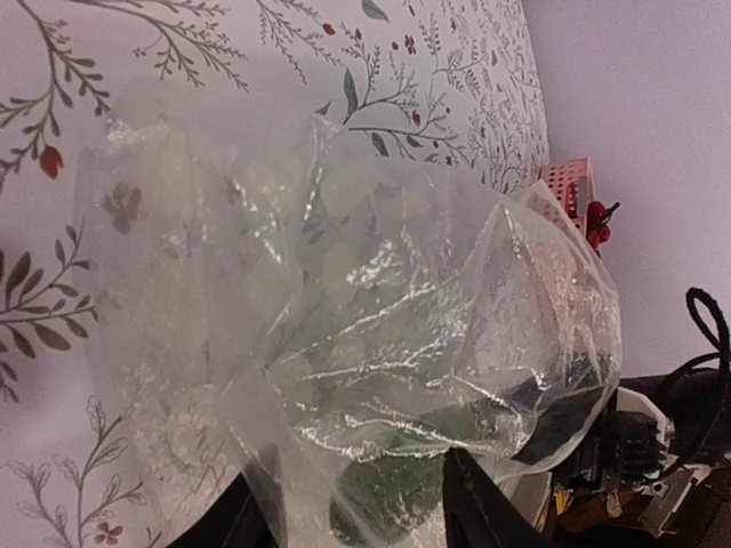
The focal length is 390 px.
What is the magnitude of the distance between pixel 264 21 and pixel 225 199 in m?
0.091

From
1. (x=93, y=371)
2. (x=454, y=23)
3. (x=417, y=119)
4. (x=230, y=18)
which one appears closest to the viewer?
(x=93, y=371)

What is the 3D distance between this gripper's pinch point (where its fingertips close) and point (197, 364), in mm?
81

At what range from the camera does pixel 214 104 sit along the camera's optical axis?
142 mm

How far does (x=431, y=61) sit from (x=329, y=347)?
0.240 meters

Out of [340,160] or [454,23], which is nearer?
[340,160]

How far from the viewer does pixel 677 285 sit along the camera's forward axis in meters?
0.603

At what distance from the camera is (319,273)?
0.614 ft

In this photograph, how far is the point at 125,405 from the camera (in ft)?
0.381

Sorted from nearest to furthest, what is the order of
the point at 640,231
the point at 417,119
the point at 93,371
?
the point at 93,371, the point at 417,119, the point at 640,231

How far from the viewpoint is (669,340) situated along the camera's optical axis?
635mm

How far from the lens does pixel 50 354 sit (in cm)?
9.6

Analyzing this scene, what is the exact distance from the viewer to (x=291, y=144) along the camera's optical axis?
17.6 cm

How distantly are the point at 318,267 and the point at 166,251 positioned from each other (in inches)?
2.99

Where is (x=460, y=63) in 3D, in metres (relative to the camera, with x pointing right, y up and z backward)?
(0.095, 0.197, -0.331)

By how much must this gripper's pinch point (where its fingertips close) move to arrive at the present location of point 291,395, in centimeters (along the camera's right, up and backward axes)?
(-3.2, -0.6, -7.6)

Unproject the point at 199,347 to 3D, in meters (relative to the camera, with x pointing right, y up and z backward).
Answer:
(-0.064, -0.031, -0.142)

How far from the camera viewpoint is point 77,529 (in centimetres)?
9.3

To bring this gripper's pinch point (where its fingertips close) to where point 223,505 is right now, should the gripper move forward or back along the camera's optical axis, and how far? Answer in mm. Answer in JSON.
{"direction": "back", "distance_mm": 29}

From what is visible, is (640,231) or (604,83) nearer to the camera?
(604,83)

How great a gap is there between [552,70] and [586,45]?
91 millimetres

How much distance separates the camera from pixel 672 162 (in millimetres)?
551

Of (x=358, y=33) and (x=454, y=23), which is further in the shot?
(x=454, y=23)

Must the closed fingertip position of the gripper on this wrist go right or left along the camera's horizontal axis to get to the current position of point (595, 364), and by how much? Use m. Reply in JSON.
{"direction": "right", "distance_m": 0.149}

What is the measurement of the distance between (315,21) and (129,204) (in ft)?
0.466

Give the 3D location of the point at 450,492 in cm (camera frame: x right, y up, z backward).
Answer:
(2.2, -5.4, -8.2)

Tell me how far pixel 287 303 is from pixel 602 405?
204 millimetres
